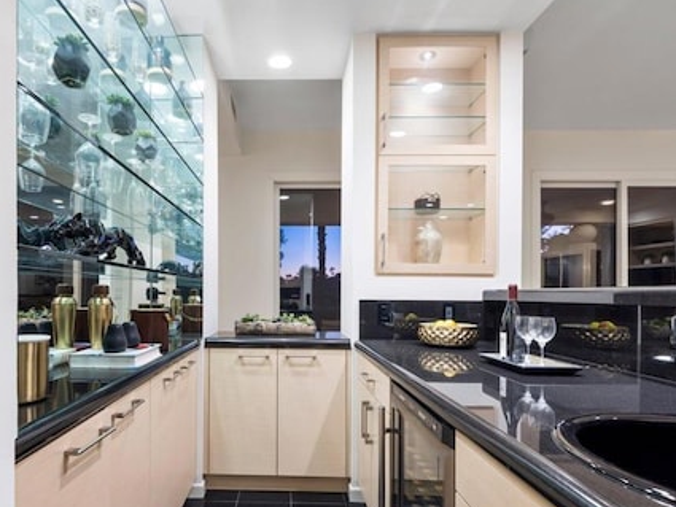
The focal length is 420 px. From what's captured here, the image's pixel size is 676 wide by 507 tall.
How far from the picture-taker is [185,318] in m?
2.44

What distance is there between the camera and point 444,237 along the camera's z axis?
263cm

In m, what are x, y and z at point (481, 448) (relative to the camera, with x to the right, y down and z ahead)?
(0.29, 0.41, 0.89)

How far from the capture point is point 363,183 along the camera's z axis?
2.46m

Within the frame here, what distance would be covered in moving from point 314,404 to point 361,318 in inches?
22.0

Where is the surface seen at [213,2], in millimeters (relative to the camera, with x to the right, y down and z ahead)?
(-622, -1222, 2081)

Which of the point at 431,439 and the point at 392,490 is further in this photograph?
the point at 392,490

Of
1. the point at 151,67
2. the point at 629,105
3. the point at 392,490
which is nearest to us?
the point at 392,490

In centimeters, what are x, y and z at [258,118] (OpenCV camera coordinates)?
(-74, -120, 379)

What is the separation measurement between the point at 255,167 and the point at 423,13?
2.18 m

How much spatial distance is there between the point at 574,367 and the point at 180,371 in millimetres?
1515

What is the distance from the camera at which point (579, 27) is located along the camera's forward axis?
9.15 ft

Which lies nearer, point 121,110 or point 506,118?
point 121,110

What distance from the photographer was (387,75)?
2500 millimetres

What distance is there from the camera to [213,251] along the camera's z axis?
253cm

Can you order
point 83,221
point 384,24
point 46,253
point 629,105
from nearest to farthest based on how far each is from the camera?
point 46,253, point 83,221, point 384,24, point 629,105

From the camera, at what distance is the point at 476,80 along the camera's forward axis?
2.65m

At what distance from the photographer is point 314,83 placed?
10.5ft

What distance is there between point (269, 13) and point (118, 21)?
83cm

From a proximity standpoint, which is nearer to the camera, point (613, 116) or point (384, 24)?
point (384, 24)

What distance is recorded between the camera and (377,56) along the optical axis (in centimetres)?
250

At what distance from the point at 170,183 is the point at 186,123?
44 cm

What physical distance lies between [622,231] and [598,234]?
0.19 meters
